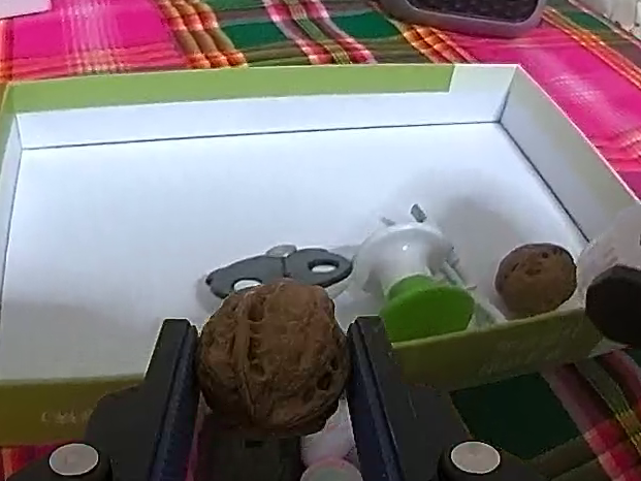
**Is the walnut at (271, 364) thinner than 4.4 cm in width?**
yes

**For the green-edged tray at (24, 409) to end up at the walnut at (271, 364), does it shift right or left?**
right

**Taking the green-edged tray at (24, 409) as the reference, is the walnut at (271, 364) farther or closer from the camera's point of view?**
closer

